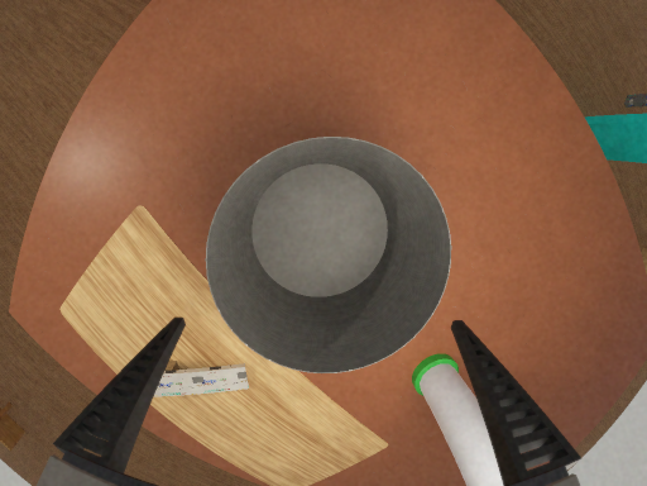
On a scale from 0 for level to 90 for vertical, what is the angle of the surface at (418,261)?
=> Approximately 83 deg.
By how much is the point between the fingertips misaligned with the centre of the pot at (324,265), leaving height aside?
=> Approximately 4 cm.
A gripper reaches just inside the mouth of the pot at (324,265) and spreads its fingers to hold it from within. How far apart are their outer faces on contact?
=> Approximately 23 cm.
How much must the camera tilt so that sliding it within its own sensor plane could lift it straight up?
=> Approximately 75 deg.
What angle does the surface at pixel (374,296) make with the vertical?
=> Approximately 9 deg.
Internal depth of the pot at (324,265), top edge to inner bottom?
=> Approximately 16 cm.
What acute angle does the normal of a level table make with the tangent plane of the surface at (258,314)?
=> Approximately 7 deg.
